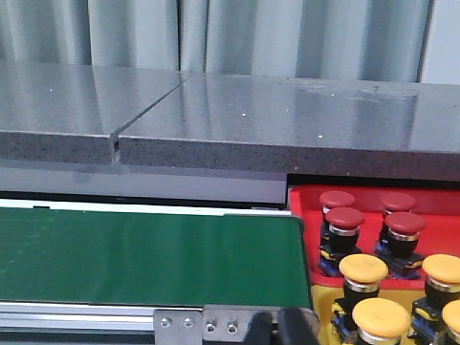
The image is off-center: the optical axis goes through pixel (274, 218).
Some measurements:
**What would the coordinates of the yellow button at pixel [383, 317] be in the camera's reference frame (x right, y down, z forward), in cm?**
(7.2, 6.6, 31.1)

